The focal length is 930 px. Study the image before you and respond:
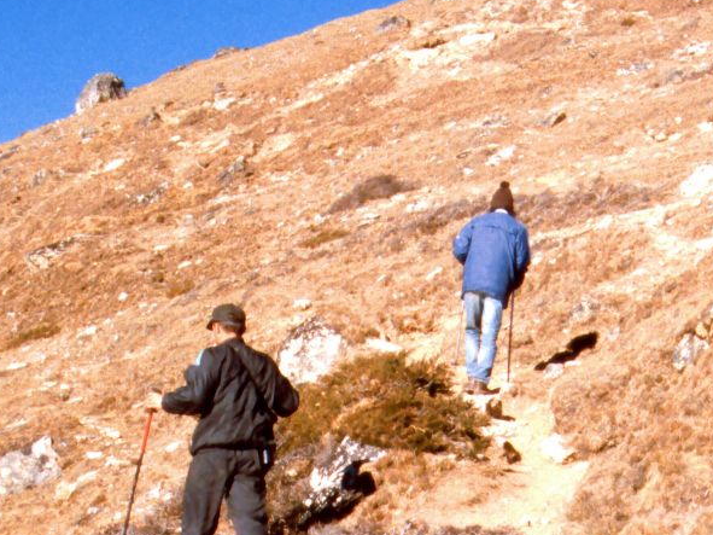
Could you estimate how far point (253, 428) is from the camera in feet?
22.9

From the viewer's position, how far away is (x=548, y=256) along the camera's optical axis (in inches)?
600

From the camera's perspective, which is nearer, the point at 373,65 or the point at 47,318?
the point at 47,318

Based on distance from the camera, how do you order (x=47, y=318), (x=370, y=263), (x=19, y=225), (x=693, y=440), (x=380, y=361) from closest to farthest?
1. (x=693, y=440)
2. (x=380, y=361)
3. (x=370, y=263)
4. (x=47, y=318)
5. (x=19, y=225)

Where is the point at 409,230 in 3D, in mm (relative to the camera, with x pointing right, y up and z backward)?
(1117, 778, -19408)

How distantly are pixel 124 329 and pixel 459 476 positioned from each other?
11322 millimetres

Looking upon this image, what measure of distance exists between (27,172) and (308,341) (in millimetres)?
28126

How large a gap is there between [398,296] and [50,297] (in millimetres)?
10849

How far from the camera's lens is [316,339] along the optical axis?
1327 centimetres

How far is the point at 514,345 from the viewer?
492 inches

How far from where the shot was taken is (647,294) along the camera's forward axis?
40.6ft

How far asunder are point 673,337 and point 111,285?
15.6 metres

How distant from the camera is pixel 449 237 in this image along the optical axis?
60.1ft

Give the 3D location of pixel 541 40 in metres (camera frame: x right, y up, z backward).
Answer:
(7.21, 8.84, -36.22)

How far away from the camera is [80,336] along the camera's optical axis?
1934 cm

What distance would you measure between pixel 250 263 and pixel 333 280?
4.24 meters

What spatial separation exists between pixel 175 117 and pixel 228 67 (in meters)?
11.7

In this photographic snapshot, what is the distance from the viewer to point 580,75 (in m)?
30.3

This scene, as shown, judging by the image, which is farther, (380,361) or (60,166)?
(60,166)

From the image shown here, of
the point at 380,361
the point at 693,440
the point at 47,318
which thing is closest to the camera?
the point at 693,440

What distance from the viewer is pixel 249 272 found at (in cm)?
2044

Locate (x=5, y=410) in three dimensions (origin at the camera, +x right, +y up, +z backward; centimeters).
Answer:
(-574, -234, -1550)

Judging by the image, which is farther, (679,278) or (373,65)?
(373,65)
